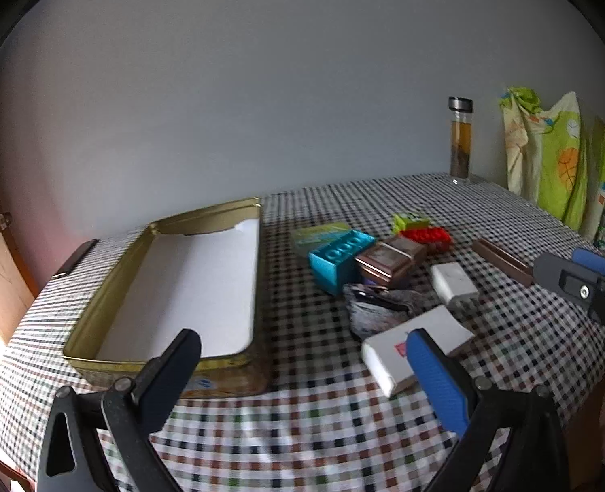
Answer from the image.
Operator: How much further from the lens than the white box near (388, 352) is the point at (382, 288)?
[A] 9.7 cm [B] 16.1 cm [C] 5.9 cm [D] 3.6 cm
Robot: C
Operator: How far is it from the tin near (213, 382) over to the white box near (388, 352)?
[A] 6.3 cm [B] 12.0 cm
Robot: B
Operator: Can you tell if the point at (311, 127) is closer to the camera than the point at (105, 375)?
[A] No [B] Yes
Robot: A
Operator: Which has more distance from the camera: the tin near (213, 382) or the point at (234, 123)?
[A] the tin near (213, 382) [B] the point at (234, 123)
Robot: B
Operator: Give the depth of the point at (246, 412) relative to the camera.
[A] 14.4 cm [B] 25.1 cm
Robot: A
Operator: Now find how far the point at (311, 127) is from the point at (213, 271).
[A] 89.8 cm [B] 37.4 cm [C] 139.2 cm [D] 57.9 cm
Robot: B
